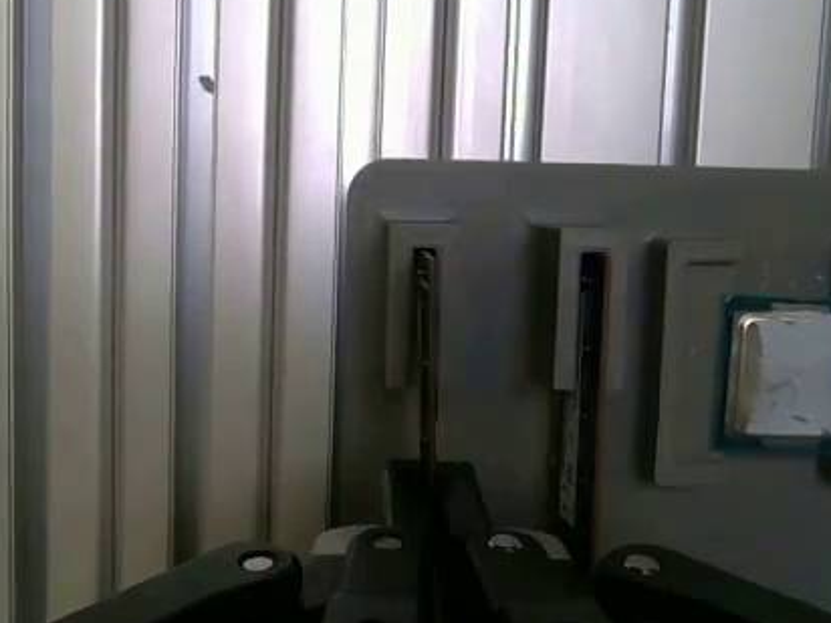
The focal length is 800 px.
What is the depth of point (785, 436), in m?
0.184
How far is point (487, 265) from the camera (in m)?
0.187
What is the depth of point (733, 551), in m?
0.196
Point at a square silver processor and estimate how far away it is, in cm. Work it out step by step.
Location: (797, 361)
Opposite edges: (791, 440), (801, 308)
Apparent size = sqrt((801 - 791)^2 + (440 - 308)^2) = 132 px
Physical size: about 3.1 cm
Distance from the camera = focal length * physical size / apparent size = 800 * 3.1 / 132 = 18.8 cm
